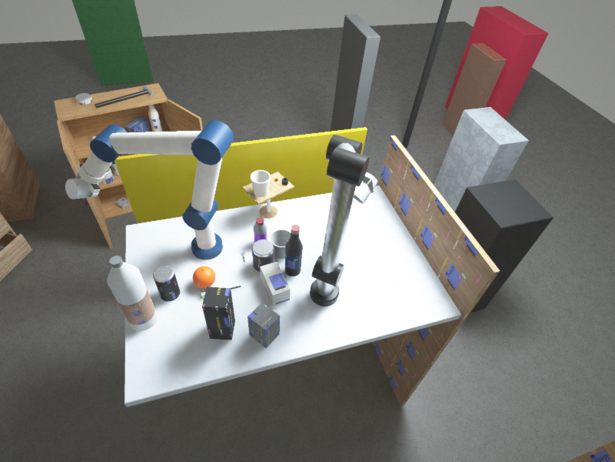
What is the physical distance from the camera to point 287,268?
55.24 inches

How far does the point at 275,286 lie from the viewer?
4.312 feet

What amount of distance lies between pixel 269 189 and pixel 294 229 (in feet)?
1.04

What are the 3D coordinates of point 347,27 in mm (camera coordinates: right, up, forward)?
(265, 1337, 2553)

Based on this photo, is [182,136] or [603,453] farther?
[603,453]

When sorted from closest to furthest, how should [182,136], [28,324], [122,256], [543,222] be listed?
[182,136] → [543,222] → [28,324] → [122,256]

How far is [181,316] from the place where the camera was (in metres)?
1.29

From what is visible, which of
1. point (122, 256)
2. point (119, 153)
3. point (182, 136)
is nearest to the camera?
point (182, 136)

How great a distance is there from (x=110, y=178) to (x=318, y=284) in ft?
6.38

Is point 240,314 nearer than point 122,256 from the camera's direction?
Yes

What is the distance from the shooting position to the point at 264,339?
119.5cm

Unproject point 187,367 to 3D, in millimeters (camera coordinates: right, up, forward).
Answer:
(-362, -413, 1176)

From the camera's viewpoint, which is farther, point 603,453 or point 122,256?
point 122,256

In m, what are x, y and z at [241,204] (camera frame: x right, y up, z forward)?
(-0.337, 0.136, 1.990)

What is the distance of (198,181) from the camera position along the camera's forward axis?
119.5 centimetres

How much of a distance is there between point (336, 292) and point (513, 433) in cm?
138.7

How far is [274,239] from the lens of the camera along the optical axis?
58.06 inches

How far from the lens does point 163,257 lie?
144.9cm

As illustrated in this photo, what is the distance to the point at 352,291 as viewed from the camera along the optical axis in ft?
4.60

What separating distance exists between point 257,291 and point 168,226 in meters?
0.48

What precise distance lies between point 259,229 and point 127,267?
19.64 inches

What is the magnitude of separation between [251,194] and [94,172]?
21.59 inches

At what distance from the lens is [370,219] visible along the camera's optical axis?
1656 millimetres
